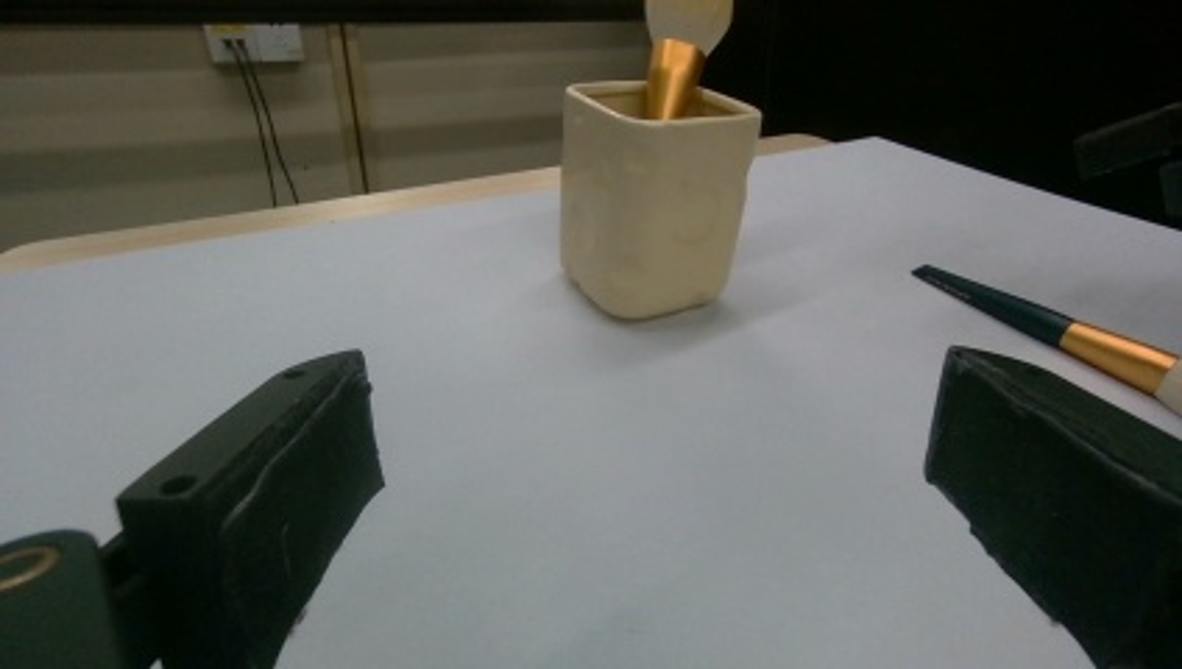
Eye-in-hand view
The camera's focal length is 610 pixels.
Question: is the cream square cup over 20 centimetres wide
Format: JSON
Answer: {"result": false}

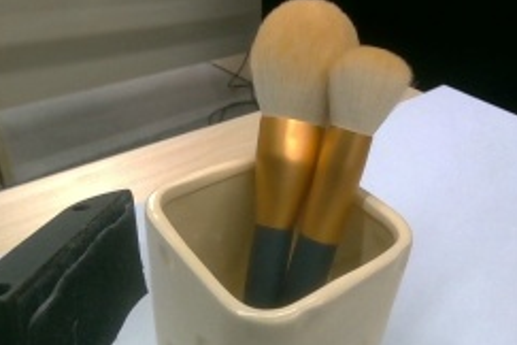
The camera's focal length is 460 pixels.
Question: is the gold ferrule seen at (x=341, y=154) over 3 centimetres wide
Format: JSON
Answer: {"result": false}

